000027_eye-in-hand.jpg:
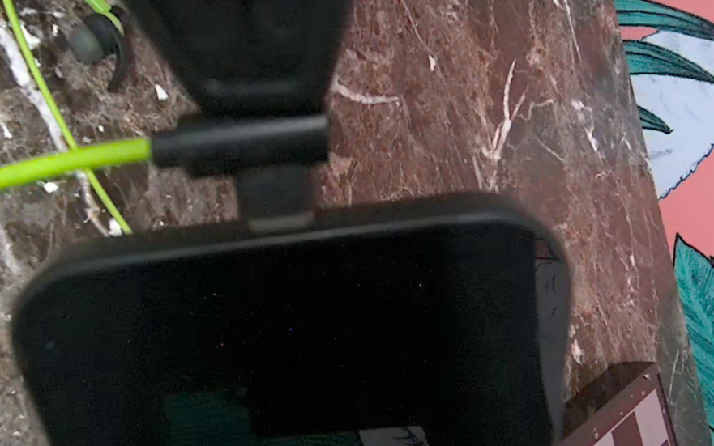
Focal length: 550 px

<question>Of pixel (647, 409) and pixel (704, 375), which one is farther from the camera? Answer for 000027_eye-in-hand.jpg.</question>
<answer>pixel (704, 375)</answer>
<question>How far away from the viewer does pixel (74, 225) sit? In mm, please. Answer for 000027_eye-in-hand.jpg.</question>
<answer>198 mm</answer>
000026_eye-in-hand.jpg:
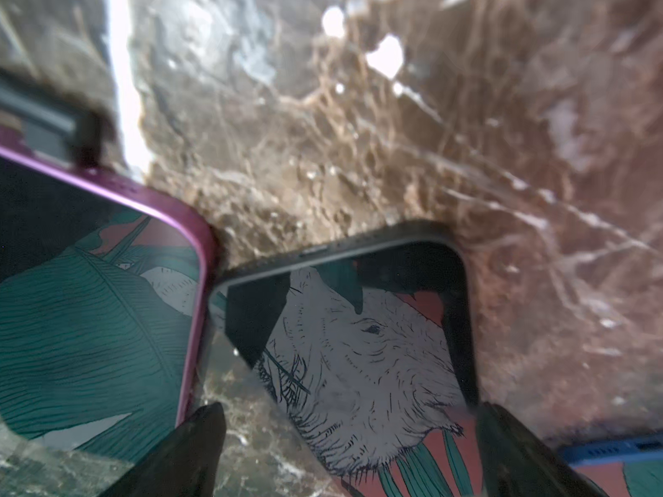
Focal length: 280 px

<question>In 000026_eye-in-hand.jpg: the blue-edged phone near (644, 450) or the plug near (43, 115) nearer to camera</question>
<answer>the plug</answer>
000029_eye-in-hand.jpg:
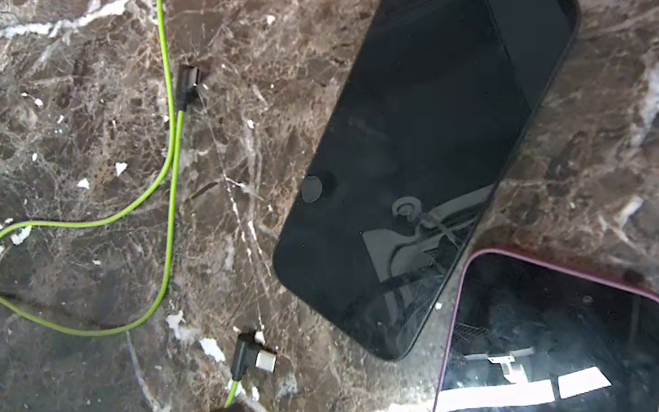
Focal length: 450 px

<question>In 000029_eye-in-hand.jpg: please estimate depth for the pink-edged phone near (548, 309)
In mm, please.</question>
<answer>154 mm</answer>
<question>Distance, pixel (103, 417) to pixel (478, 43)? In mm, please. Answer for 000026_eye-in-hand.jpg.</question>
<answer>191 mm</answer>
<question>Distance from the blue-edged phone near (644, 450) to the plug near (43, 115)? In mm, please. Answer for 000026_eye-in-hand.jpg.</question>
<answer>213 mm</answer>
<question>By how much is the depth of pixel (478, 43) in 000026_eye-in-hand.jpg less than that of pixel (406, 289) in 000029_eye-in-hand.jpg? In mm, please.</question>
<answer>133 mm</answer>
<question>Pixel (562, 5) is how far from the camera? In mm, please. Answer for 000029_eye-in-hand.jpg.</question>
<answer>141 mm</answer>
